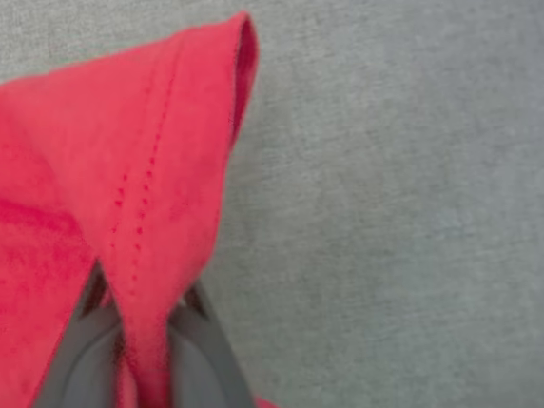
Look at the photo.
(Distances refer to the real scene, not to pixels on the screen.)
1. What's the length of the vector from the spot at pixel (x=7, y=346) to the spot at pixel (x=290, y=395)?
about 9.4 cm
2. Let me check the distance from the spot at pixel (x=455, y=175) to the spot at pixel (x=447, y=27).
about 5.0 cm
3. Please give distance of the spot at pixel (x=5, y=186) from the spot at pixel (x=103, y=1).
about 8.1 cm
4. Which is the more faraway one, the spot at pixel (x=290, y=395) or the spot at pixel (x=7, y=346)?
the spot at pixel (x=290, y=395)
